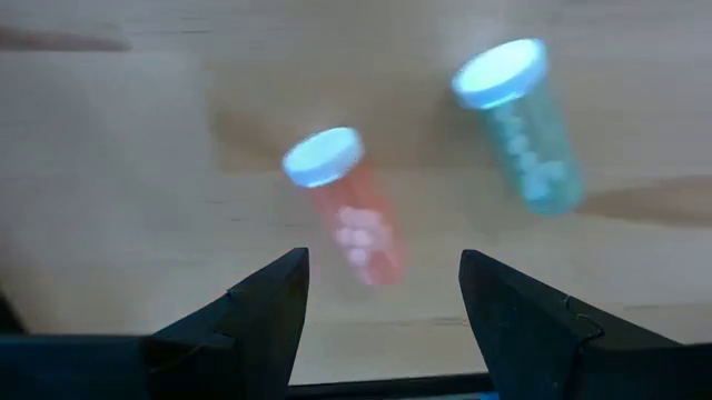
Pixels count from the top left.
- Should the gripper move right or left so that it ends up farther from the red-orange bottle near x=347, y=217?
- right
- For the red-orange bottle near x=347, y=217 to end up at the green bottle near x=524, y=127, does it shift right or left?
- right
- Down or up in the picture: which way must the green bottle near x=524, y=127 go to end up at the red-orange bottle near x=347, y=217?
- down
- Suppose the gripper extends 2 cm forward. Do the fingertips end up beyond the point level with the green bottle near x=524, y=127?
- no
